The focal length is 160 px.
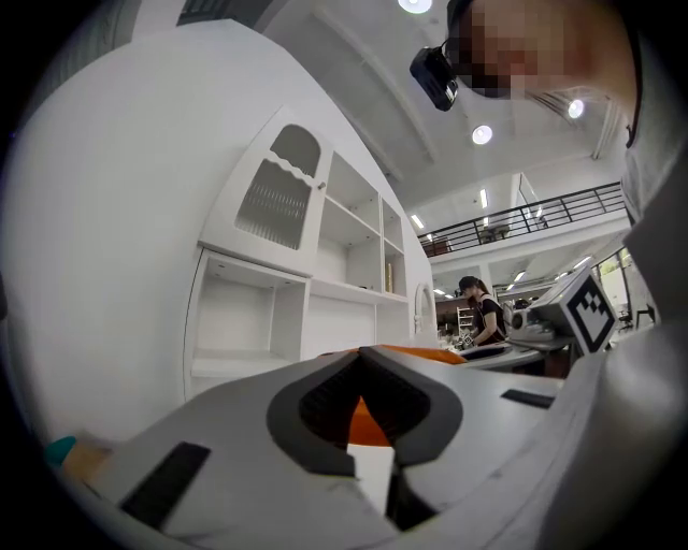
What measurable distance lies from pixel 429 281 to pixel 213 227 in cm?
254.6

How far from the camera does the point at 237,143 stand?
0.535 metres

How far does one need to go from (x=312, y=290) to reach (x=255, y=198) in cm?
39.8

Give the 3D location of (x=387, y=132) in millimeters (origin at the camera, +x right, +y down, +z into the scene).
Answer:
(1032, -3757, 3471)

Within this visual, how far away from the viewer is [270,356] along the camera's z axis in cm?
45.6

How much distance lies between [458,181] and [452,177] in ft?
0.906

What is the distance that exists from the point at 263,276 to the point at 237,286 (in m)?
0.188

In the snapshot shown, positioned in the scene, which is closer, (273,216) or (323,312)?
(273,216)

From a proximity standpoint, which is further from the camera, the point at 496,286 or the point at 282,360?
the point at 496,286

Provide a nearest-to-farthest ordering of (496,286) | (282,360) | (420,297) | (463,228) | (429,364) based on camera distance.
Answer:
(429,364) → (282,360) → (420,297) → (496,286) → (463,228)

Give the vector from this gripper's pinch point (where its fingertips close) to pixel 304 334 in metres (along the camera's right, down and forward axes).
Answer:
(-0.127, 0.115, 0.305)

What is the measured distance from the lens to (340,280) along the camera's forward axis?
2.917 feet

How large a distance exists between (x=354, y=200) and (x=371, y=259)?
1.397ft

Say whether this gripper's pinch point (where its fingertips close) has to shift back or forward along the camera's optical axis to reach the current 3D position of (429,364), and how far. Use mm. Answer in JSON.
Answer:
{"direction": "back", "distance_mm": 40}

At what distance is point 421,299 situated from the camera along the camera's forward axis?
190.2cm

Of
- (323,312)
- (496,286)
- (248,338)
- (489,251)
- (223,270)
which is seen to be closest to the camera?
(223,270)

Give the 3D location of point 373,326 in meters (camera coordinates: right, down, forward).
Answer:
(0.163, 0.354, 1.036)

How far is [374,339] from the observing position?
1.016 m

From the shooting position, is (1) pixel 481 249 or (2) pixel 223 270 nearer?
(2) pixel 223 270

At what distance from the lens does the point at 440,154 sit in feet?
12.373

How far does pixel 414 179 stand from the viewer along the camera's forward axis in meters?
4.794

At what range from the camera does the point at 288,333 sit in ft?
1.497

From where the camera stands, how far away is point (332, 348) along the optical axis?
0.760 metres

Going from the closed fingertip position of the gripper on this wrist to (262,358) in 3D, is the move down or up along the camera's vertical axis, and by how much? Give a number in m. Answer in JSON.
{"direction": "down", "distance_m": 0.204}

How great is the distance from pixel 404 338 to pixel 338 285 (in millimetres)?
633

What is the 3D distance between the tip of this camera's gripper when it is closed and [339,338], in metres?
0.754

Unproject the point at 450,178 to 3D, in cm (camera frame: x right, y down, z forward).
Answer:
(334.4, -309.0, 436.1)
